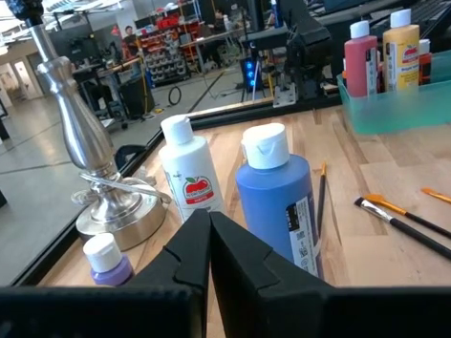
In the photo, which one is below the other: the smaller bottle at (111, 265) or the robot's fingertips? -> In the photo, the smaller bottle at (111, 265) is below the robot's fingertips.
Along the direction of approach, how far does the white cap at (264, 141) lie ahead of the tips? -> Roughly 11 centimetres.
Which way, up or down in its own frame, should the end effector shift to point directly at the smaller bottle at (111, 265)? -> Move the gripper down.
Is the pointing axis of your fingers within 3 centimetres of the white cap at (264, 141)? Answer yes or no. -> No.
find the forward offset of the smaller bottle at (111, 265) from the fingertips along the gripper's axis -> 16 centimetres more.
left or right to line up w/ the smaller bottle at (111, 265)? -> Hmm, left.
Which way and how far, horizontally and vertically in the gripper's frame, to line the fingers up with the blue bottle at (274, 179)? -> Move the gripper 5 centimetres right and 2 centimetres down.
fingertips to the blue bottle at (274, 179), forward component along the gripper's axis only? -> Around 10 centimetres to go.
